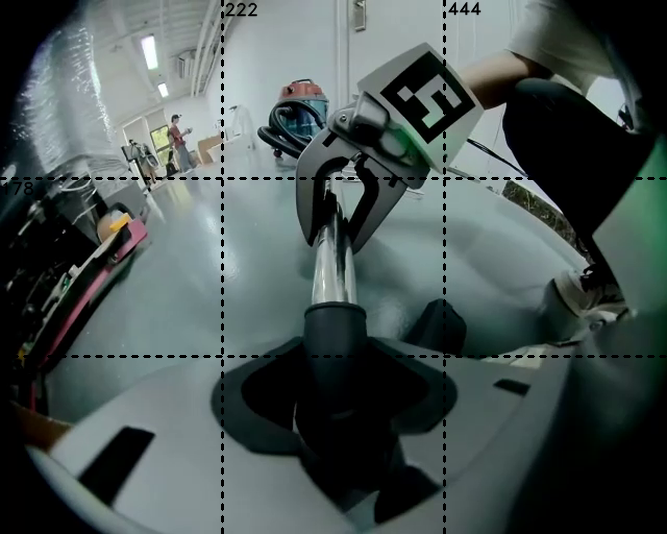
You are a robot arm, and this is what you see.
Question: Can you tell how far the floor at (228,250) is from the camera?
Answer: Approximately 254 mm.

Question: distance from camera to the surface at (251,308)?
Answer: Approximately 178 mm.

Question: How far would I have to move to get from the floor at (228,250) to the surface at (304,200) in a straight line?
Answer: Approximately 198 mm.

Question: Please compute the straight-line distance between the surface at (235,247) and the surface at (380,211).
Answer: Approximately 251 mm.

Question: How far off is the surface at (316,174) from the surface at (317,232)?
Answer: Approximately 58 mm.

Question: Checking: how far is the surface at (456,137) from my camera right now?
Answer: Approximately 81 mm.

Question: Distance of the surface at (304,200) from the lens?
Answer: Approximately 145 mm.

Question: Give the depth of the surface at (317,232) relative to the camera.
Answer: Approximately 165 mm.

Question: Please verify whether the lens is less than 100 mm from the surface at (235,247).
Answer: No.

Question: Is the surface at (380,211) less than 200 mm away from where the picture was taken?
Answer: Yes.

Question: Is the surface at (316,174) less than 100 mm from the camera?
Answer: No.

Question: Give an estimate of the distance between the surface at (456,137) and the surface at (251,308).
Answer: Approximately 265 mm.

